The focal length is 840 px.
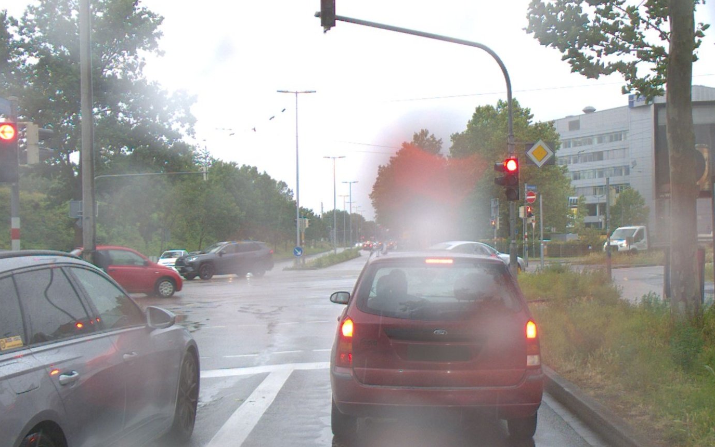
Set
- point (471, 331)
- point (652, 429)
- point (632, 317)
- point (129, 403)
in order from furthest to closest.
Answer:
point (632, 317), point (652, 429), point (471, 331), point (129, 403)

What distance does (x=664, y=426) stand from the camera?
635 cm

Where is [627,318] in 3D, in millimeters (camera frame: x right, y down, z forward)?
(3931, 1323, 11985)

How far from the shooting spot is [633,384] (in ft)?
26.1

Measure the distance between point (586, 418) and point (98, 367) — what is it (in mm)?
4490

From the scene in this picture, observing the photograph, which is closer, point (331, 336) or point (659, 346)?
point (331, 336)

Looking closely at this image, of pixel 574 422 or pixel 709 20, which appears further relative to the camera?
pixel 574 422

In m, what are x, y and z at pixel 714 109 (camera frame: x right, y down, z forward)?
(2.97, -0.91, 6.87)

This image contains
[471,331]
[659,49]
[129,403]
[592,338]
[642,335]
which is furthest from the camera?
[642,335]

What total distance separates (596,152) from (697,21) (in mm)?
1292

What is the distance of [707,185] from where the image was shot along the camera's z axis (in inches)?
271

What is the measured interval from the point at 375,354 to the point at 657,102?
320 centimetres

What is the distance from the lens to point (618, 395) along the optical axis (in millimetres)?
7712

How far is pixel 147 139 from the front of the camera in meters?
65.1

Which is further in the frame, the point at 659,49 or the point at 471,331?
the point at 659,49

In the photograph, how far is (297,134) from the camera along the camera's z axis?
51.1m

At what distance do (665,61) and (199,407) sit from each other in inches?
185

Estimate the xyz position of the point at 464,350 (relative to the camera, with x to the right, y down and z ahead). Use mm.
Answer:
(773, 870, 5995)

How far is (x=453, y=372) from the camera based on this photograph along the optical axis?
19.6 ft

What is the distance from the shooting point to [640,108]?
6.95 metres

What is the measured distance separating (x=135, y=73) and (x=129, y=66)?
87cm

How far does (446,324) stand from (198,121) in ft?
206

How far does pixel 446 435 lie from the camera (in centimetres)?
594
